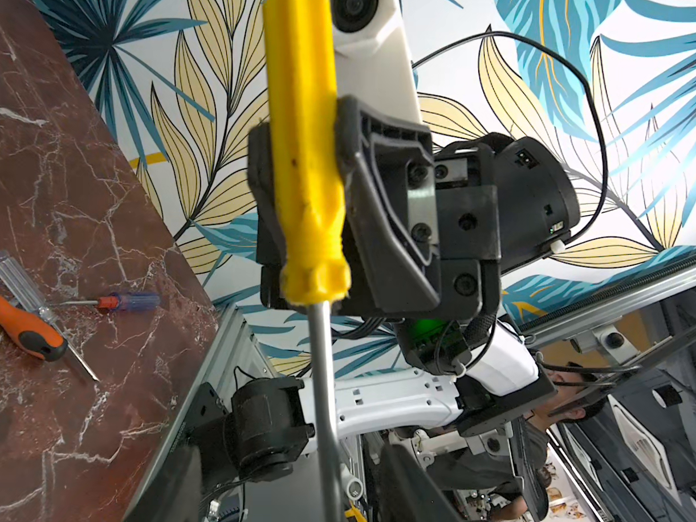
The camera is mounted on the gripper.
(1) Which of the yellow screwdriver near (300, 98) and the spot at (577, 252) is the camera farther from? If something is missing from the image, reply n/a.
Solution: the spot at (577, 252)
(2) How far is it from the spot at (515, 175) over to the small blue driver near (127, 301)? Round it. Don't use digits. If something is missing from the image, reply n/a.
Solution: forty centimetres
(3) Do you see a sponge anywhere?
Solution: no
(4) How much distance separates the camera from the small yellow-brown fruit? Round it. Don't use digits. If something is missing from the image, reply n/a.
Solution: n/a
(5) Does the photo show an orange driver?
Solution: yes
